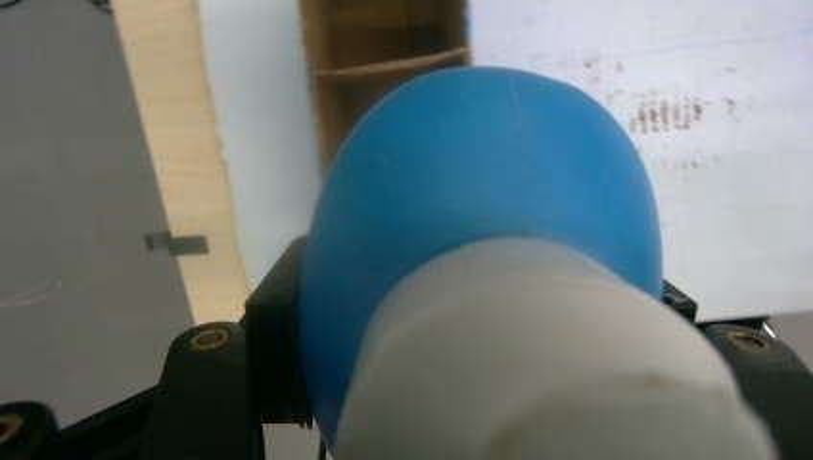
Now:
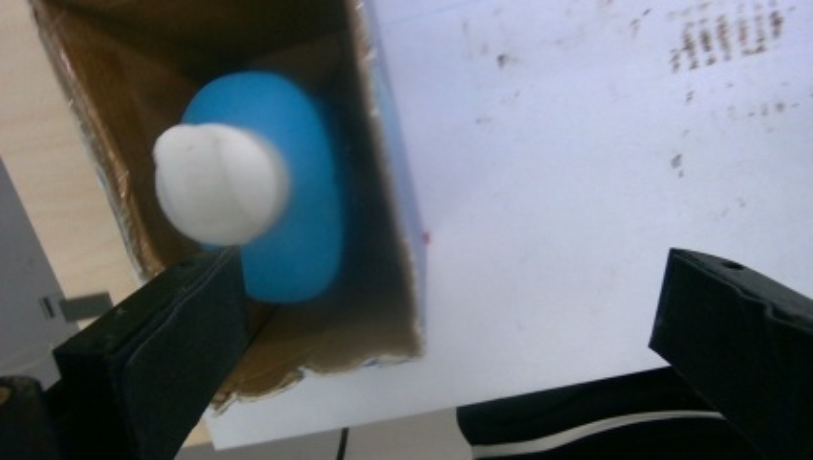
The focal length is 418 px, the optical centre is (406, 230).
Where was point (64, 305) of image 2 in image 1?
[169, 242]
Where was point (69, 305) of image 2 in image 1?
[174, 242]
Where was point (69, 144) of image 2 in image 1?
[199, 123]
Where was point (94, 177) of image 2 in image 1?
[213, 149]
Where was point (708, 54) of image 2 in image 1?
[653, 125]
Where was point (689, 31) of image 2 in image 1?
[643, 108]
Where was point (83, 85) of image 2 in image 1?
[320, 119]
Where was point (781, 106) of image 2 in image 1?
[695, 165]
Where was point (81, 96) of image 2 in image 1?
[319, 125]
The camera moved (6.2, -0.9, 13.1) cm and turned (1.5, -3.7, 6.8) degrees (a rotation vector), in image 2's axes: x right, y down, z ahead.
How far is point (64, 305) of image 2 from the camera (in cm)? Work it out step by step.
Match in image 1: (169, 242)
Lens distortion: small
With the camera's turn undone = (169, 242) rotated by (-1.5, 3.7, -6.8) degrees = (207, 278)
Shift in x = 207 - 64 = 143 px
Pixels from centre = 207 - 406 = -199 px
Depth = (focal length * move right - pixels from centre * move ahead) / shift = (418 * 6.2 - (-199) * 13.1) / 143 = (2591.6 - (-2606.9)) / 143 = 5198.5 / 143 = 36.4 cm
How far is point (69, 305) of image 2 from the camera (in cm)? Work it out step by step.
Match in image 1: (174, 242)
Lens distortion: small
With the camera's turn undone = (174, 242) rotated by (-1.5, 3.7, -6.8) degrees = (211, 277)
Shift in x = 211 - 69 = 142 px
Pixels from centre = 211 - 406 = -195 px
Depth = (focal length * move right - pixels from centre * move ahead) / shift = (418 * 6.2 - (-195) * 13.1) / 142 = (2591.6 - (-2554.5)) / 142 = 5146.1 / 142 = 36.2 cm
